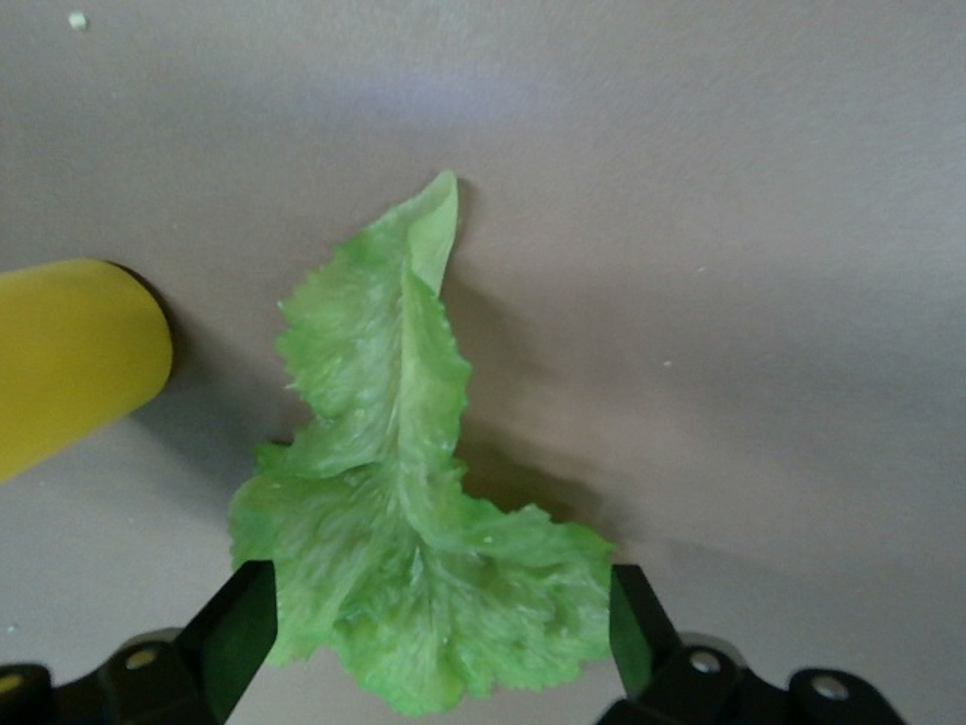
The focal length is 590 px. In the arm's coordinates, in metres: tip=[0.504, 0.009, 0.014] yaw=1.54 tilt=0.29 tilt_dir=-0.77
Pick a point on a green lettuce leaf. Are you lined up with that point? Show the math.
Green lettuce leaf: at (400, 546)
Spot straight below the gripper: (456, 556)
Error right in the image: about -0.016 m
Error up in the image: about 0.004 m
Image right, in the arm's axes = (cos(yaw), sin(yaw)) = (cos(1.54), sin(1.54)) = (0.031, 1.000)
Image up, in the arm's axes = (-sin(yaw), cos(yaw)) = (-1.000, 0.031)
Move = error right * image right + error up * image up = -0.016 * (0.031, 1.000) + 0.004 * (-1.000, 0.031) = (-0.004, -0.016) m
Target = tip + move = (0.504, 0.009) + (-0.004, -0.016) = (0.500, -0.007) m
Length of the move = sqrt((-0.004)^2 + (-0.016)^2) = 0.016 m
Lined up (within 0.02 m)? 0.016 < 0.02, so yes
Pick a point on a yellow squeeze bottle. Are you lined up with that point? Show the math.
Yellow squeeze bottle: at (68, 364)
Spot straight below the gripper: (456, 556)
Error right in the image: about -0.089 m
Error up in the image: about 0.064 m
Image right, in the arm's axes = (cos(yaw), sin(yaw)) = (cos(1.54), sin(1.54)) = (0.031, 1.000)
Image up, in the arm's axes = (-sin(yaw), cos(yaw)) = (-1.000, 0.031)
Move = error right * image right + error up * image up = -0.089 * (0.031, 1.000) + 0.064 * (-1.000, 0.031) = (-0.067, -0.087) m
Target = tip + move = (0.504, 0.009) + (-0.067, -0.087) = (0.437, -0.078) m
Length of the move = sqrt((-0.067)^2 + (-0.087)^2) = 0.110 m
Lined up (within 0.02 m)? 0.110 >= 0.02, so no
